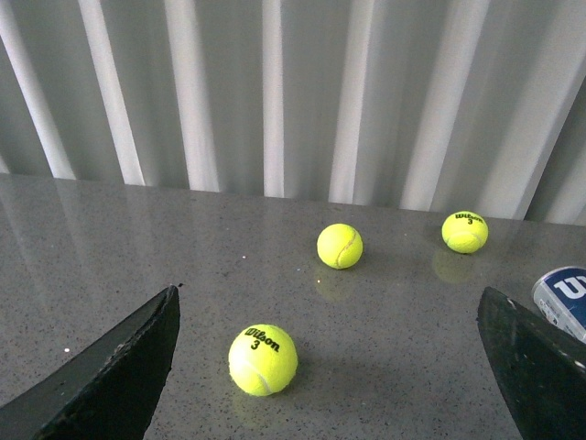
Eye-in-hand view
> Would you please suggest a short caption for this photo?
Tennis balls on a dark countertop
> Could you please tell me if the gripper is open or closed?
The gripper is open.
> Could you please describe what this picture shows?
Three yellow-green tennis balls rest on a dark, speckled, shiny surface in front of a pale grey ridged backdrop, with a blue and white can-like object at the right edge and two dark gripper fingers in the foreground.
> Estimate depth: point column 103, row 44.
About 24.1in
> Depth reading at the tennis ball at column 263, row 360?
About 13.3in
